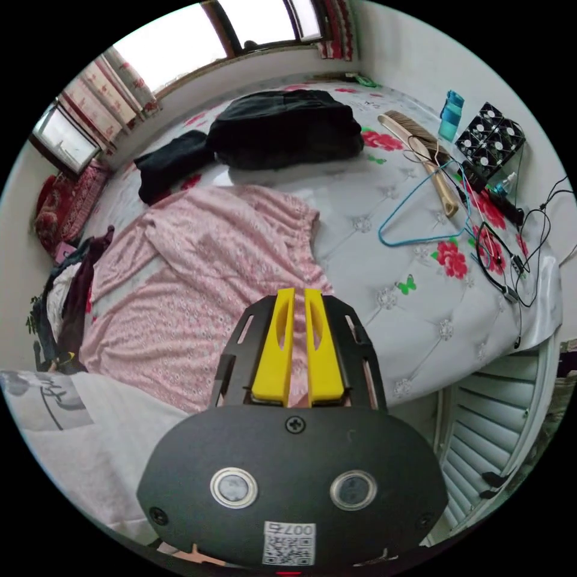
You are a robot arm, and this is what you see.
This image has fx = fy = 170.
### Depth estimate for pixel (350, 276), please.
Approximately 295 millimeters

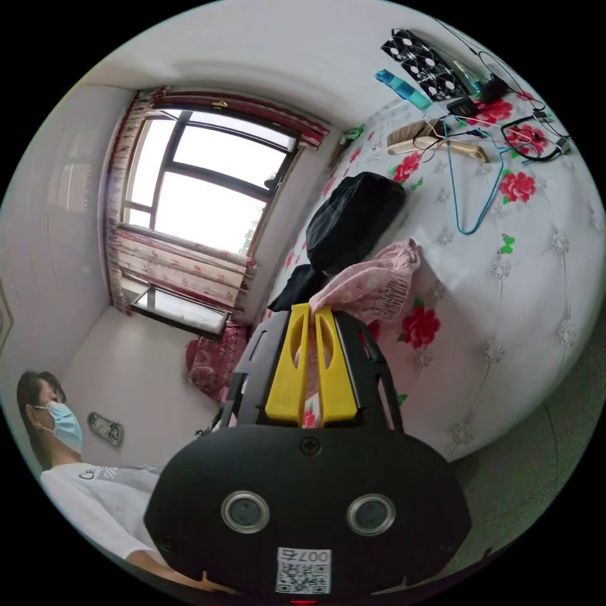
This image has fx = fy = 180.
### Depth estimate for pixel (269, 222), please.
Approximately 1943 millimeters

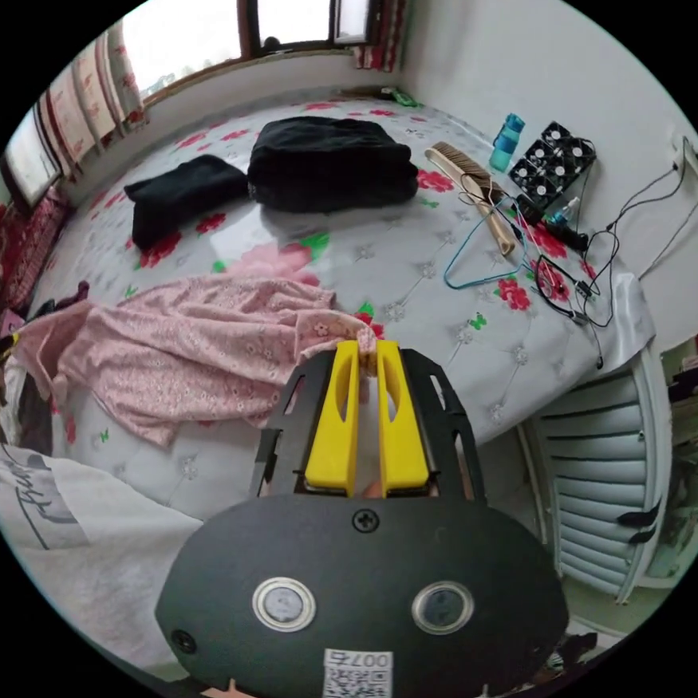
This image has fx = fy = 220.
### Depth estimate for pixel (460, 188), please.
Approximately 574 millimeters

